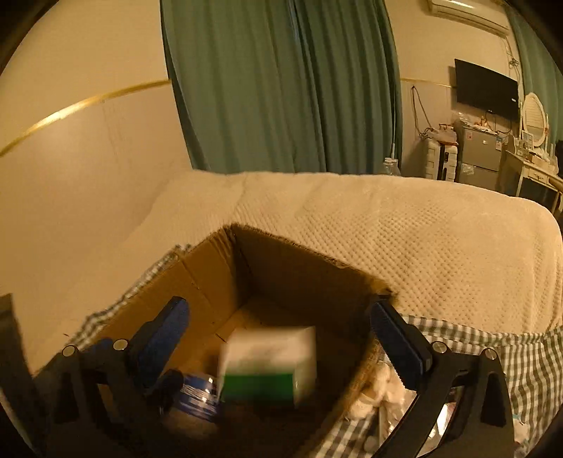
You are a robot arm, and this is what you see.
(1) delta depth the cream textured blanket @ x=422, y=240 vs the open cardboard carton @ x=197, y=278 (centimeters)? Number only.
Solution: 5.6
(2) Give the 3D distance separating the point at x=288, y=247 and the cream textured blanket @ x=422, y=240. Measure in centimeters. Number only.
Solution: 24.9
(3) Measure how far the point at x=156, y=162 and the open cardboard carton @ x=197, y=278 are from each other. Measure in centimeters. Number only.
Solution: 68.2
(4) Is distance camera to the point at x=233, y=146 smaller than 200 cm? Yes or no?
Solution: yes
(5) Tell me the distance from the camera to the point at x=288, y=247. Measure in centimeters. Number only.
Solution: 22.5
(6) distance camera the point at x=156, y=162
Measure in centimeters. Number only.
Solution: 71.2
(7) Tell me the distance from the viewpoint to the point at x=129, y=321. Measure in centimeters. Number only.
Solution: 18.8
(8) Find the distance between the point at x=376, y=316 and the camera. Measure in centimeters. Number only.
Solution: 9.8
